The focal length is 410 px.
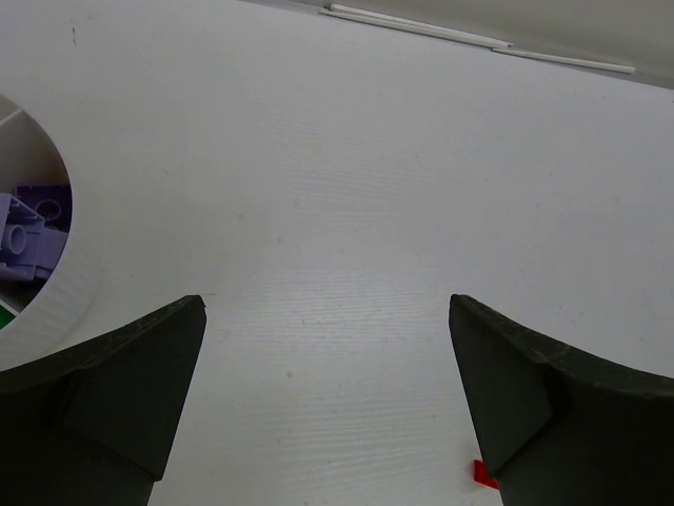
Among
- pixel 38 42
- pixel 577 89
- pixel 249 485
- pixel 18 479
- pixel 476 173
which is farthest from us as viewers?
pixel 577 89

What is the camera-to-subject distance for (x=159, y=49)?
33.7 centimetres

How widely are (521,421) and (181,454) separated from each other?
24.0cm

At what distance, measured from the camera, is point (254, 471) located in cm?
27.2

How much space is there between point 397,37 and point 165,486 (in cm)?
44.0

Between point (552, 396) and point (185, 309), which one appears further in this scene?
point (185, 309)

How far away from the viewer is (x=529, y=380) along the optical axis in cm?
8.8

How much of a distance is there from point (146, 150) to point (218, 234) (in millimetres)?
85

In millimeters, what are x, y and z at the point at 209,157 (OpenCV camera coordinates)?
(-103, -80, 324)

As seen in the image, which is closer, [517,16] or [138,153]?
[138,153]

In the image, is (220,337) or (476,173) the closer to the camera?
(220,337)

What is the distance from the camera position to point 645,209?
465 mm

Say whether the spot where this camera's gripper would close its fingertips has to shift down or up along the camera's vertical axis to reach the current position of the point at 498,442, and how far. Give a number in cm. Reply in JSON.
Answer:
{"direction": "down", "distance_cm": 3.1}

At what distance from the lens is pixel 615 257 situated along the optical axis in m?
0.43

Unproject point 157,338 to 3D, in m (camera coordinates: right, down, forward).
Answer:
(-0.051, 0.022, 0.115)

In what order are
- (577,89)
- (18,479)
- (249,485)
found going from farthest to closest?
1. (577,89)
2. (249,485)
3. (18,479)

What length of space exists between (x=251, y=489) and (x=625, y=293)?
39.9 cm

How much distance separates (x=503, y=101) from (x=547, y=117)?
5.7 cm

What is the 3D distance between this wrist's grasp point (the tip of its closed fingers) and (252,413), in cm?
16.9

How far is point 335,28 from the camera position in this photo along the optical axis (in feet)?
1.31

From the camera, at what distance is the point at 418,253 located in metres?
0.36

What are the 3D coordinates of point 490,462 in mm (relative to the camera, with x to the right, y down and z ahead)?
(41, 55, 112)

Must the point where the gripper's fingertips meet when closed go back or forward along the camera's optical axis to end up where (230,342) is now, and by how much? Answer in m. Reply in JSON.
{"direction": "forward", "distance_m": 0.141}

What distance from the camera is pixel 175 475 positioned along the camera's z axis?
0.26 metres

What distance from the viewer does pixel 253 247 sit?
0.32 metres

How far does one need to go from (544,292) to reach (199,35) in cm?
38.8

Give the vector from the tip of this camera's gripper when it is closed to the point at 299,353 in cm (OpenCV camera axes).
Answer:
(-2.4, 5.3, 15.4)
